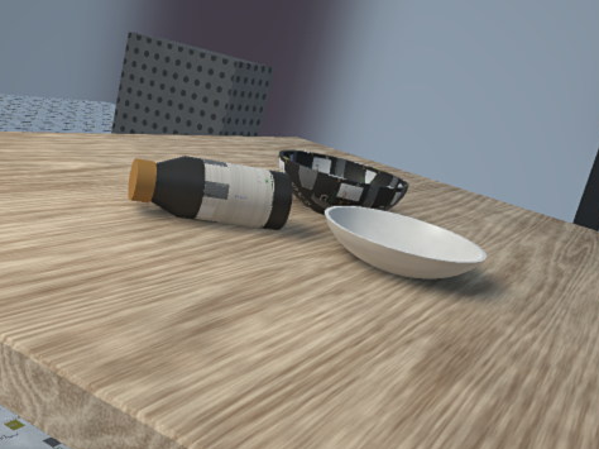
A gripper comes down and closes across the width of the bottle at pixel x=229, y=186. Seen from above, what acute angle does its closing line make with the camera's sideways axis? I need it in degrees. 65
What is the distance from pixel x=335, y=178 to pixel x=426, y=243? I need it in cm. 9.4
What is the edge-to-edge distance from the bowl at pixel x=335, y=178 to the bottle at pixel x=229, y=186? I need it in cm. 5.2
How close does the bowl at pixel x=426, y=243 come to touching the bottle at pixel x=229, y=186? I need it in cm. 2.5
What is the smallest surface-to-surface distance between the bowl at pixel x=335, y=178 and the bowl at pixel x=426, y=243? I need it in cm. 2.0
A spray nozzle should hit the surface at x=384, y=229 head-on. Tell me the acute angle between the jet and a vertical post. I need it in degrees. 42
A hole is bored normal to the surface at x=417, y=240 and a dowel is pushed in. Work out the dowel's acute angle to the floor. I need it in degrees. 51
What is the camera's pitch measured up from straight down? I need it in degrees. 76
